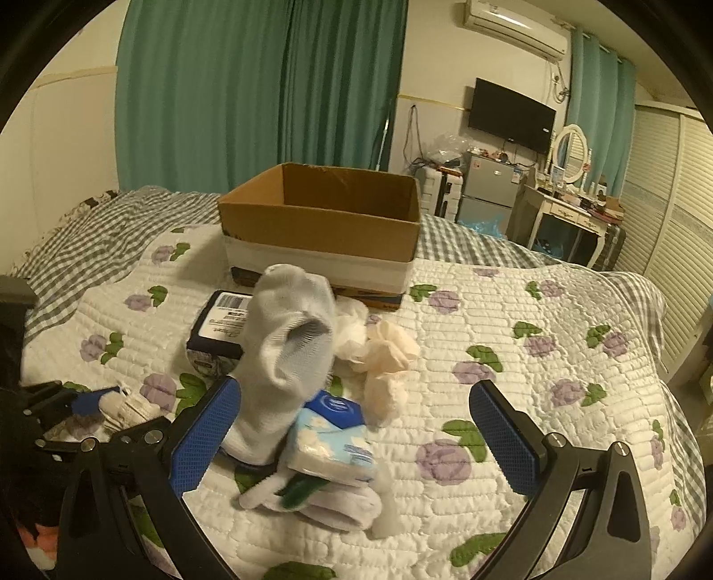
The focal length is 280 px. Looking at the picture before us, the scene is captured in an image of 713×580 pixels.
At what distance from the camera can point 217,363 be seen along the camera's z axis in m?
0.182

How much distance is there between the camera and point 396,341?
0.235 m

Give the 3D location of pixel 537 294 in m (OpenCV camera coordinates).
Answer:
(0.280, -0.007, 0.355)

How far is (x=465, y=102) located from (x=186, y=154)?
74.84 inches

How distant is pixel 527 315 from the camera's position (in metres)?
0.329

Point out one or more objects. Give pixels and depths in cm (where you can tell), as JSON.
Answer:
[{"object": "blue-and-white tissue pack", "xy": [330, 442], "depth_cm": 14.0}, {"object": "rolled white sock", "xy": [330, 500], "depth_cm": 13.0}, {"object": "upright pale sock", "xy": [285, 348], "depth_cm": 13.9}, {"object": "mirror", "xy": [571, 152]}, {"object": "dark-and-white wrapped pack", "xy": [219, 321], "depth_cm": 19.7}, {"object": "open cardboard box", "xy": [321, 232], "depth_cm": 26.1}]

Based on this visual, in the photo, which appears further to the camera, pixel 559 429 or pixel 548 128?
pixel 548 128

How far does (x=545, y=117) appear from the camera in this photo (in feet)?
4.613

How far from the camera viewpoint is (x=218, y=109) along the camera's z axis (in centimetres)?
108.2

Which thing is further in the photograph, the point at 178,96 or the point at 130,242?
the point at 178,96

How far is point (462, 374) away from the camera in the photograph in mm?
259

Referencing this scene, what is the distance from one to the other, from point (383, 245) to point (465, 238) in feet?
0.967

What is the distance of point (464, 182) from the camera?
1.606 m

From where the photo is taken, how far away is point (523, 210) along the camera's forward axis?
5.867 ft

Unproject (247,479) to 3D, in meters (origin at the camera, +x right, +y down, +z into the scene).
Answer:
(-0.073, 0.124, 0.148)

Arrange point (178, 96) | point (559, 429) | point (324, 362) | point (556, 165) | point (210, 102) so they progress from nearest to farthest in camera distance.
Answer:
point (324, 362)
point (559, 429)
point (178, 96)
point (210, 102)
point (556, 165)

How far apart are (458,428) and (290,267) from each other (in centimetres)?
18.8

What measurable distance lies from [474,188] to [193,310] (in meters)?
1.798
